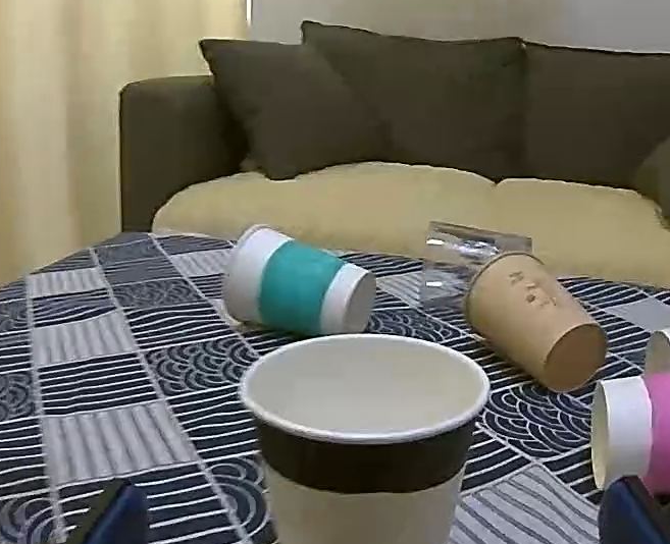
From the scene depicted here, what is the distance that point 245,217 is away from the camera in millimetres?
1029

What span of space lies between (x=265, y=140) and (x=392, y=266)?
25.19 inches

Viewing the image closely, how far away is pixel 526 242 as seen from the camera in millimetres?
482

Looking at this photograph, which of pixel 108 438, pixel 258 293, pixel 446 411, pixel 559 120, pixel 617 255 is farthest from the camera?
pixel 559 120

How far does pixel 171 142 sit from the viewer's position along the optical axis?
1104mm

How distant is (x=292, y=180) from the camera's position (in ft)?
3.755

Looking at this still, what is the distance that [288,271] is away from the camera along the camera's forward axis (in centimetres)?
43.0

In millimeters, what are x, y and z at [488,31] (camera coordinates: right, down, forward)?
(382, -619, 1480)

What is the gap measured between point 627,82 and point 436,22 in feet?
1.702

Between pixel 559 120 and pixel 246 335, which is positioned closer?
pixel 246 335

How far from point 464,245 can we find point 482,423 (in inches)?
7.19

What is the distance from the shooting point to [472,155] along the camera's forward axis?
55.15 inches

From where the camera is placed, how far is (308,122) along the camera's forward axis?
1230 mm

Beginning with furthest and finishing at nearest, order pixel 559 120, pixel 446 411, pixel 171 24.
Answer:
pixel 171 24
pixel 559 120
pixel 446 411

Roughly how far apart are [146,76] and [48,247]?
50.0cm

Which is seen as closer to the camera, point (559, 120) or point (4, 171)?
point (4, 171)

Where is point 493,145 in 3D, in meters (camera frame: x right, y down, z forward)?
(0.360, -0.296, 1.396)

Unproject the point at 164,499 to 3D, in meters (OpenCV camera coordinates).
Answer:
(-0.078, 0.102, 0.264)

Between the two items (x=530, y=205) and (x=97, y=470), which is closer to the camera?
(x=97, y=470)

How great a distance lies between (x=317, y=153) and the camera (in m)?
1.234

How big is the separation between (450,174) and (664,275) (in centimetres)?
54.1

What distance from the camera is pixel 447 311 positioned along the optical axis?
510 mm

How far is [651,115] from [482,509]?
4.040ft
